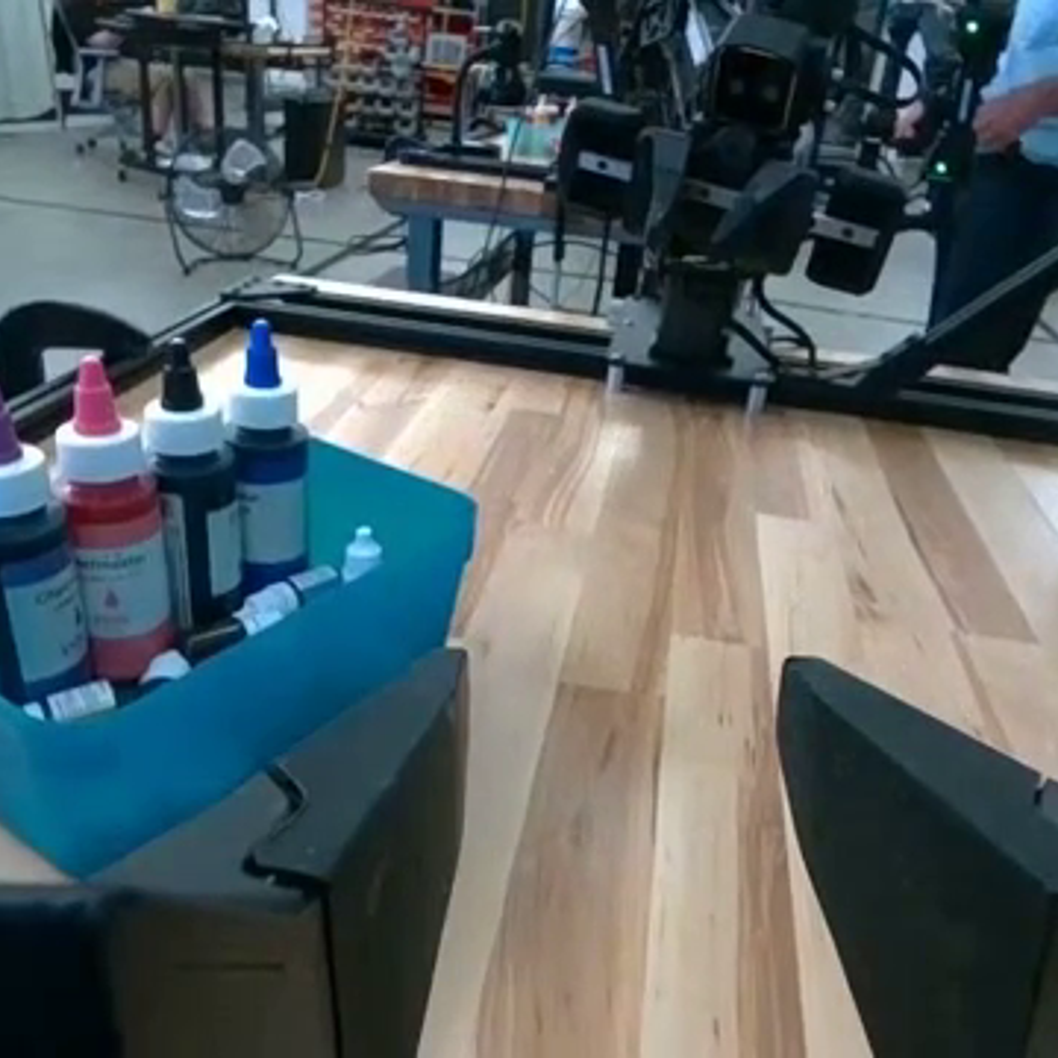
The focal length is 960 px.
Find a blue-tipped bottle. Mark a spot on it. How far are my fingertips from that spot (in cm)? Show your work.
Where the fingertips would meet: pixel (645, 706), depth ≈ 11.0 cm
Blue-tipped bottle: pixel (265, 430), depth ≈ 38.1 cm
Forward = object depth - fingertip depth = 38.1 - 11.0 = 27.1 cm
Right of the fingertips ≈ -12.7 cm
Down from the fingertips ≈ -6.3 cm
Distance = √(forward² + right² + down²) = √(27.1² + (-12.7)² + (-6.3)²) = 30.6 cm
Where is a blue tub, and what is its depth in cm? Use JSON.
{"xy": [89, 783], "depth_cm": 25.2}
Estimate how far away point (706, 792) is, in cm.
34.8
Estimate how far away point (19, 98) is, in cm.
445.5
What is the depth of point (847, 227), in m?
0.51
